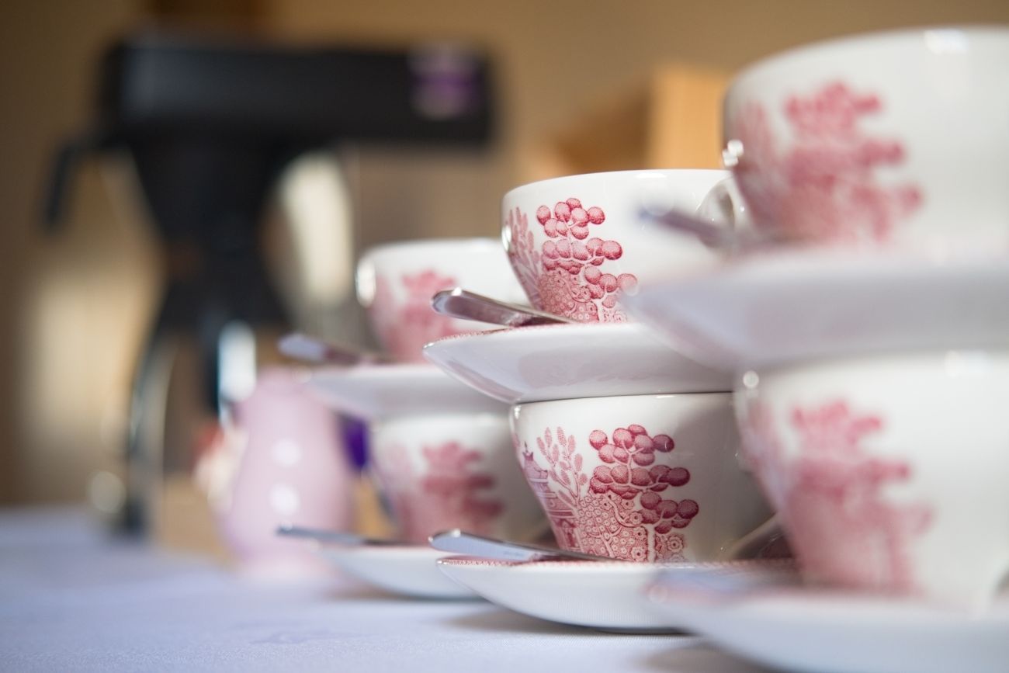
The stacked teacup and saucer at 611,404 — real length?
15.0 centimetres.
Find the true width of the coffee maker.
25.7 centimetres.
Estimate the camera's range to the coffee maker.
142.6 centimetres.
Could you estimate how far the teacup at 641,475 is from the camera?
56.0 centimetres.
